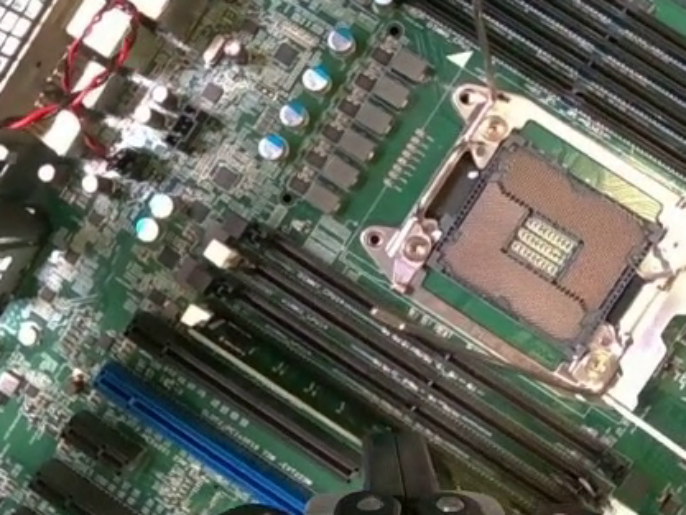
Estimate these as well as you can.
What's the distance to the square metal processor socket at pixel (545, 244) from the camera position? 21.3 centimetres.
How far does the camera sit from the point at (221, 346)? 21.8 centimetres.
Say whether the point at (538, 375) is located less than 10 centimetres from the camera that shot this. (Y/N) N.
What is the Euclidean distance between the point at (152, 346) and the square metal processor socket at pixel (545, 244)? 13.3 centimetres.
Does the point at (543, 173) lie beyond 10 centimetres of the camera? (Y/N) Y.
